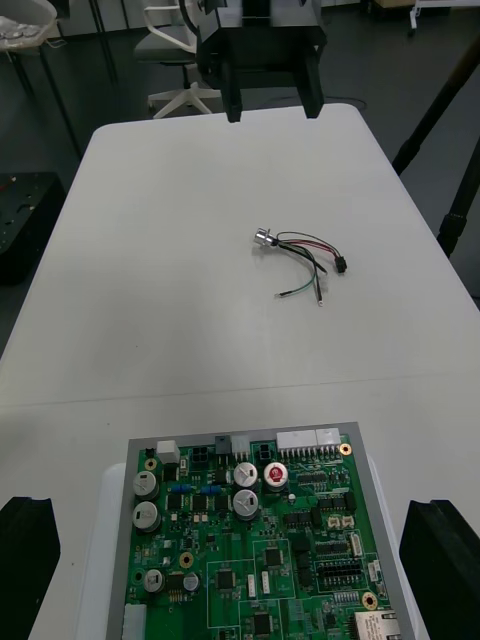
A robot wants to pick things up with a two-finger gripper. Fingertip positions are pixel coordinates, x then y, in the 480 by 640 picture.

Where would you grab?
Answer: [[240, 532], [247, 456]]

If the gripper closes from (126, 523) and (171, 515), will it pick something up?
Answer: Yes

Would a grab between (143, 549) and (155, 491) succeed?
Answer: No

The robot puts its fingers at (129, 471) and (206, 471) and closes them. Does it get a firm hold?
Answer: No

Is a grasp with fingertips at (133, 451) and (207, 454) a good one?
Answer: Yes

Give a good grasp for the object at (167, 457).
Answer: [[134, 444], [208, 463]]

